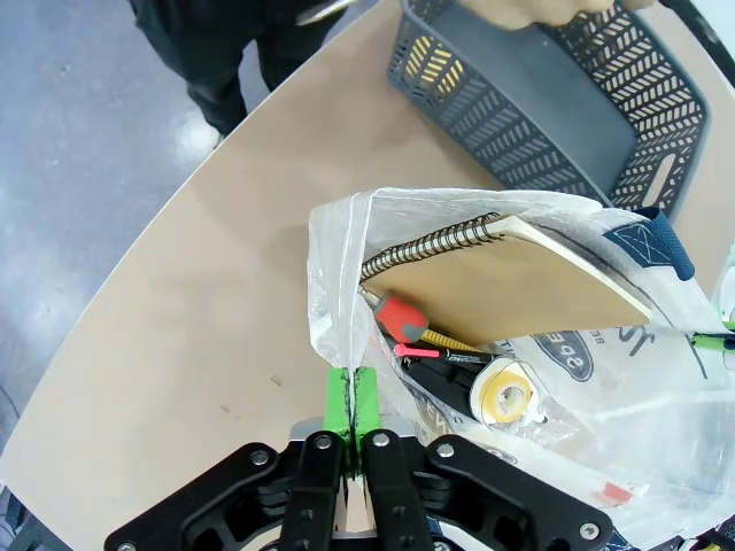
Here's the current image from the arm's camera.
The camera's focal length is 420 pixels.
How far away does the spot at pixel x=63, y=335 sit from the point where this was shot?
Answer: around 116.8 cm
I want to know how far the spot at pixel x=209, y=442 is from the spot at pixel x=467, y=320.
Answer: around 27.7 cm
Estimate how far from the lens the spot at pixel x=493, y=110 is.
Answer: around 30.8 cm
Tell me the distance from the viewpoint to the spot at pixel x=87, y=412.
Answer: around 35.3 cm
